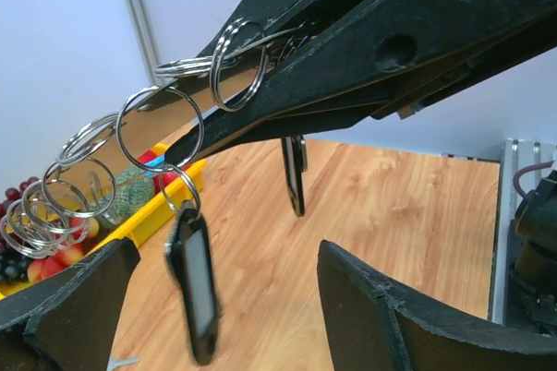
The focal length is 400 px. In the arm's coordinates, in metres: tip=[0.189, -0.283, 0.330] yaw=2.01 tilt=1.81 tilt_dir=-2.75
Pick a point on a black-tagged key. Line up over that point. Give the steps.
Black-tagged key: pixel (187, 239)
Going straight down, the gripper lands at: (221, 248)
Error right in the picture ≈ -0.003 m
Error up in the picture ≈ -0.024 m, ignoring height (the point only appears above the landing spot because of the viewpoint)
Picture right, in the arm's axes = (cos(yaw), sin(yaw)) = (cos(2.01), sin(2.01)) = (-0.425, 0.905)
Picture up, in the arm's axes = (-sin(yaw), cos(yaw)) = (-0.905, -0.425)
Move = error right × picture right + error up × picture up = -0.003 × (-0.425, 0.905) + (-0.024) × (-0.905, -0.425) = (0.023, 0.007) m
Goal = tip + move = (0.189, -0.283) + (0.023, 0.007) = (0.212, -0.276) m
Length of the move = √(0.023² + 0.007²) = 0.024 m
Lined up to begin with (within 0.02 m)? 0.024 ≥ 0.02, so no
